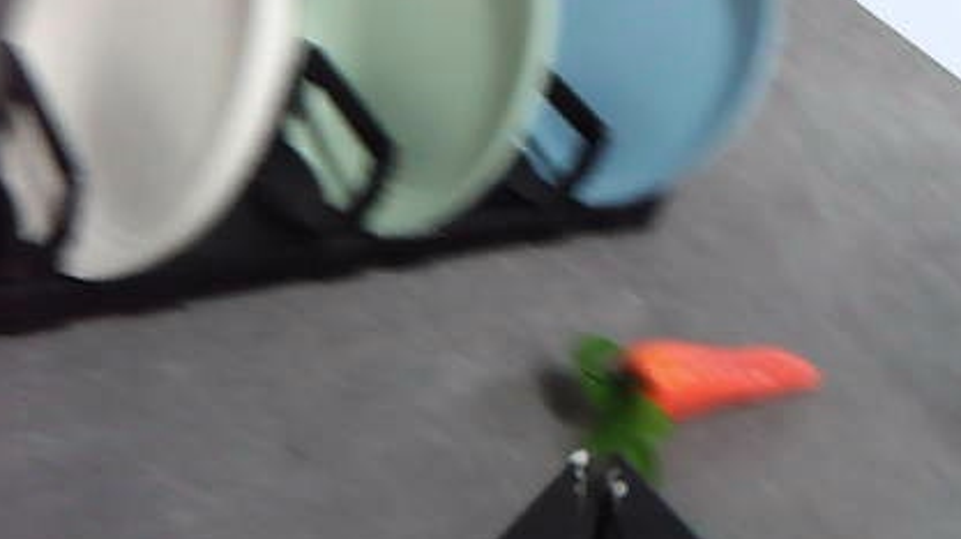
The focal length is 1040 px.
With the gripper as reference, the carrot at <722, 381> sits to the right.
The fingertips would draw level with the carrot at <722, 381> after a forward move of 37.2 cm.
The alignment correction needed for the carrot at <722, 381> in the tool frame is 6.4 cm right and 16.7 cm down.
